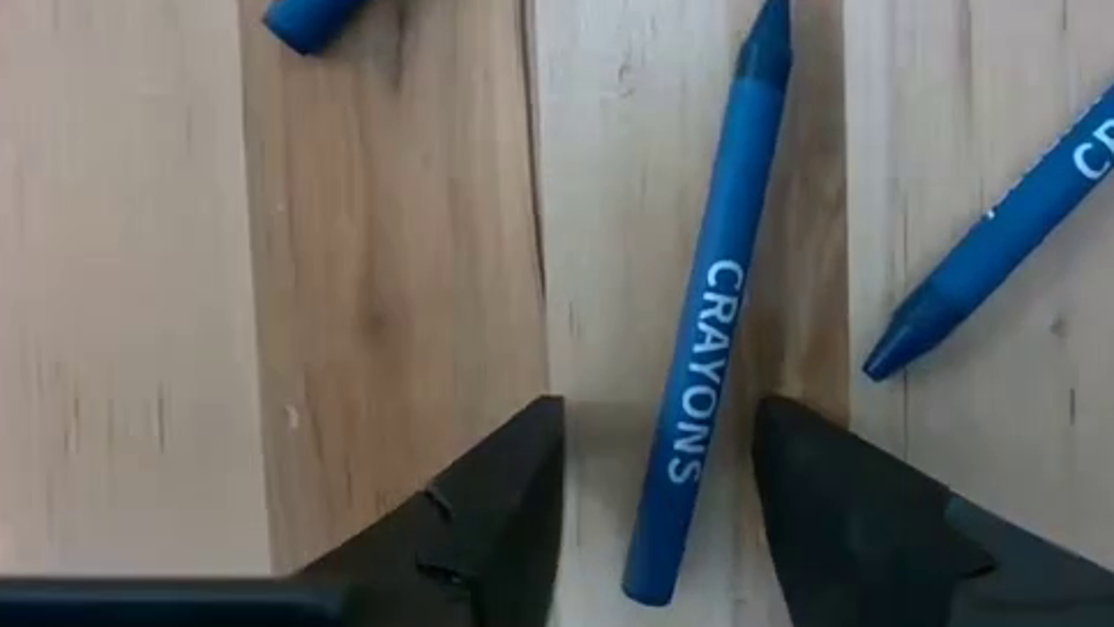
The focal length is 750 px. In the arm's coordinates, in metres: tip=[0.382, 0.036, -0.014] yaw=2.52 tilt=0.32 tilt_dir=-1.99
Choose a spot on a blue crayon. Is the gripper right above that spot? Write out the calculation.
Blue crayon: at (704, 321)
Where the gripper would land: (673, 434)
Offset right in the image: about 0.004 m
Offset up in the image: about 0.017 m
Image right, in the arm's axes = (cos(yaw), sin(yaw)) = (cos(2.52), sin(2.52)) = (-0.813, 0.582)
Image up, in the arm's axes = (-sin(yaw), cos(yaw)) = (-0.582, -0.813)
Move = offset right * image right + offset up * image up = 0.004 * (-0.813, 0.582) + 0.017 * (-0.582, -0.813) = (-0.013, -0.011) m
Goal = tip + move = (0.382, 0.036) + (-0.013, -0.011) = (0.369, 0.025) m
Distance to move = sqrt((-0.013)^2 + (-0.011)^2) = 0.017 m
Lined up (within 0.02 m)? 0.017 < 0.02, so yes
